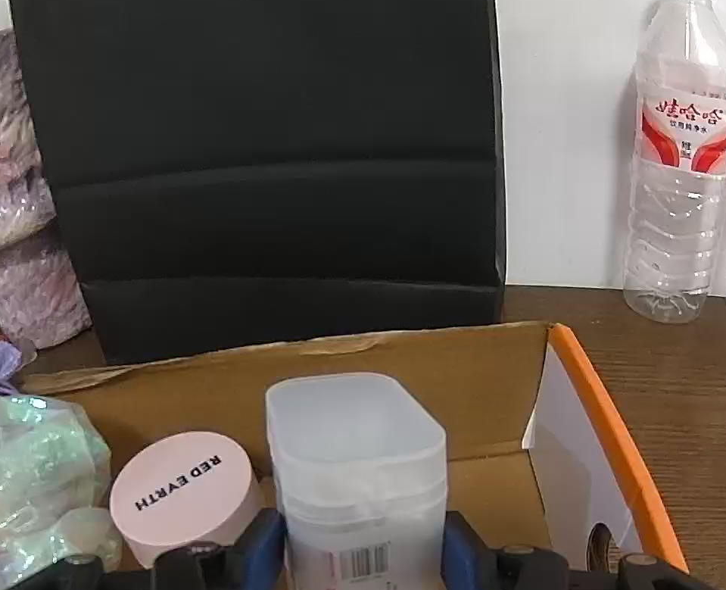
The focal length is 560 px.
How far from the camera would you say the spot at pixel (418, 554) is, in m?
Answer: Maybe 0.116 metres.
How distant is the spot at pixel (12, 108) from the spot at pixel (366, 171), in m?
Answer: About 0.253 metres.
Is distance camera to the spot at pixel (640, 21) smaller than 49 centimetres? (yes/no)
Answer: yes
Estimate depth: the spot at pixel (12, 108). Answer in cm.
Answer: That's 31.0 centimetres.
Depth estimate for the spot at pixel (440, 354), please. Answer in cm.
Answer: 22.1 centimetres from the camera.
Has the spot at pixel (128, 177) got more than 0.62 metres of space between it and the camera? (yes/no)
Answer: no
